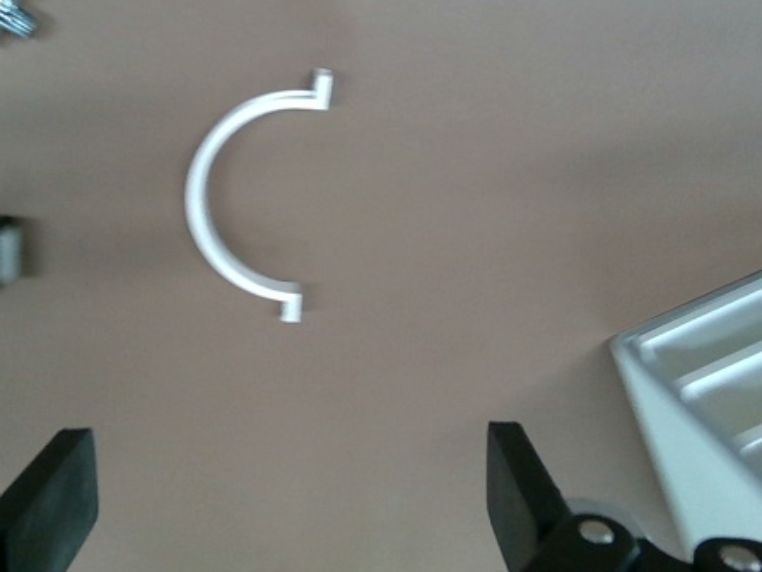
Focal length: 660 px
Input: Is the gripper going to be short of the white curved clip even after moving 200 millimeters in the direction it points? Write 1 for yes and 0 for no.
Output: 1
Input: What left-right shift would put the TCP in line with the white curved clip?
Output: 71 millimeters to the left.
